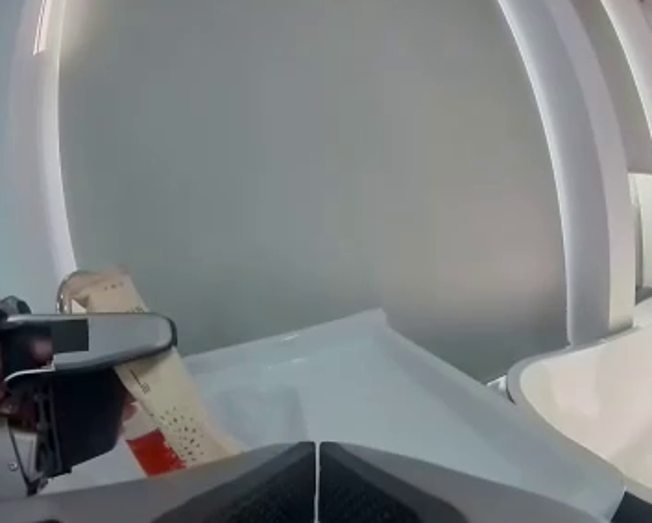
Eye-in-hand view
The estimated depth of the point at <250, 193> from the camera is 66 centimeters.
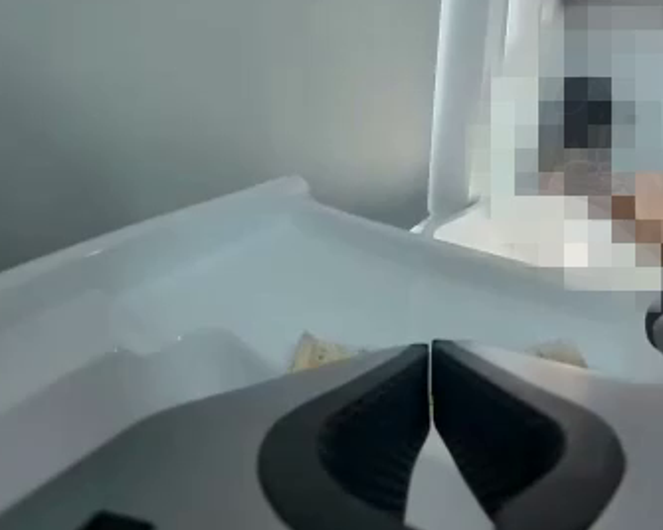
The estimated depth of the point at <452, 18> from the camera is 74 centimeters.
